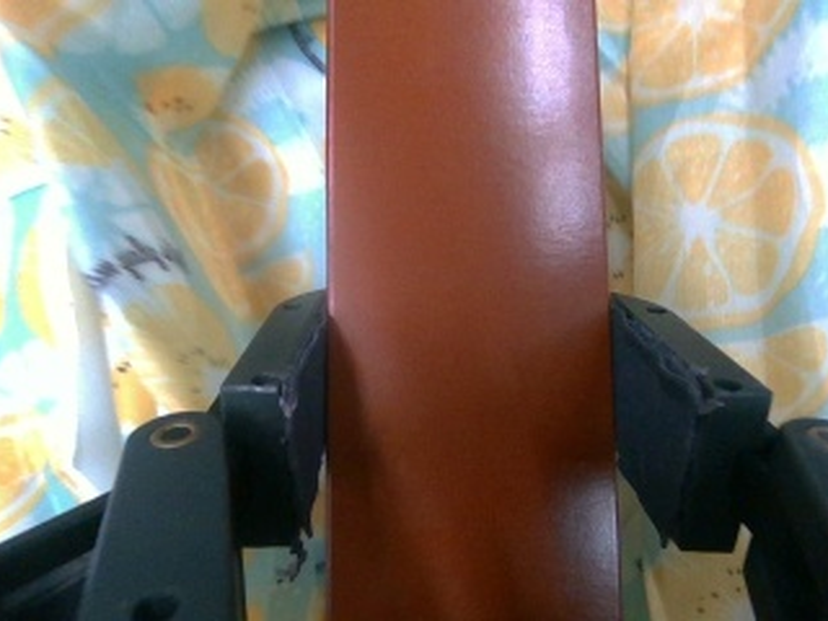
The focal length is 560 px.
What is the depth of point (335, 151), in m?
0.093
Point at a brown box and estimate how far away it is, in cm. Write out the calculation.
Location: (467, 311)
Opposite edges: (331, 312), (605, 308)
Apparent size = √((605 - 331)² + (312 - 308)²) = 274 px
Physical size ≈ 4.4 cm
Depth = focal length · physical size / apparent size = 560 · 4.4 / 274 = 9.0 cm
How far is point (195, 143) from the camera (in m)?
0.166
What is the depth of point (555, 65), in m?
0.095
